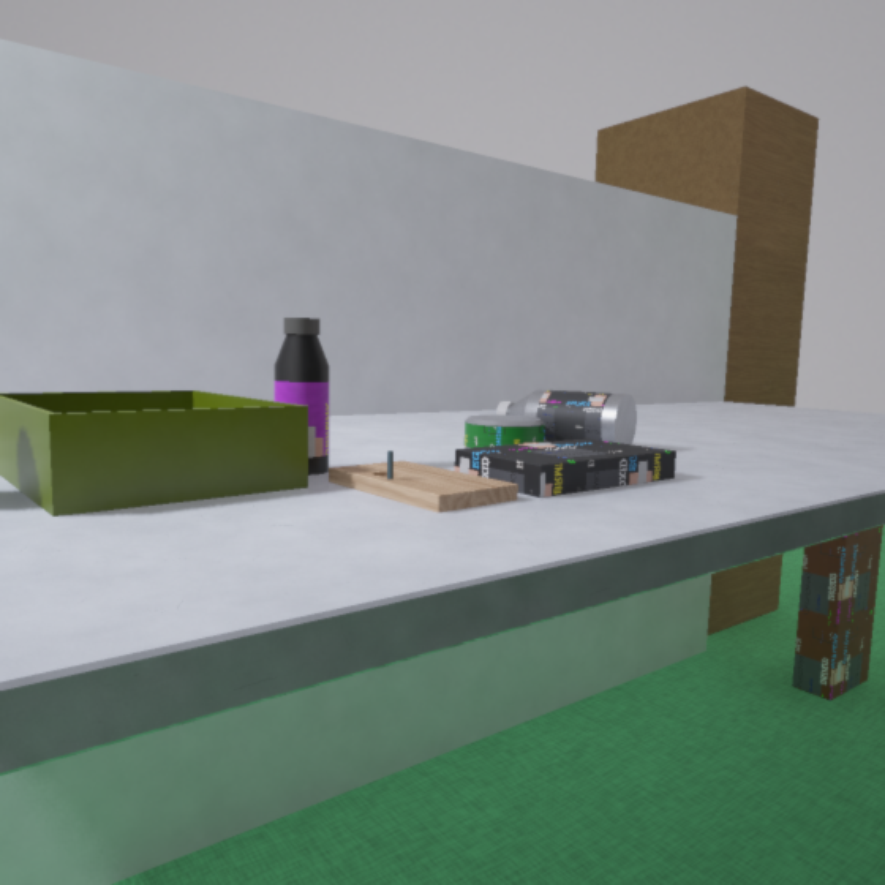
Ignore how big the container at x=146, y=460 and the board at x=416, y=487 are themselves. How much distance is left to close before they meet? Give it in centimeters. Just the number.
2.5
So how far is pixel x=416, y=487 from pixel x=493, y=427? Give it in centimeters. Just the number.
25.9
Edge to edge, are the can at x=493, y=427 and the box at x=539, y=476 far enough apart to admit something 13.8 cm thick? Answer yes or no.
no
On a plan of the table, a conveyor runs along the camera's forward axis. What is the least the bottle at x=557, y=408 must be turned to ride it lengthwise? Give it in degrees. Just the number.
54
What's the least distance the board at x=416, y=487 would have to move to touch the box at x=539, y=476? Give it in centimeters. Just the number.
1.9
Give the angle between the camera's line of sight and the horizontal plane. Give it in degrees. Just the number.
7
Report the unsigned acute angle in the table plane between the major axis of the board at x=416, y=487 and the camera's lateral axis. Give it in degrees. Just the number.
50
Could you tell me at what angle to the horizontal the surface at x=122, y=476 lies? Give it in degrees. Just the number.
90
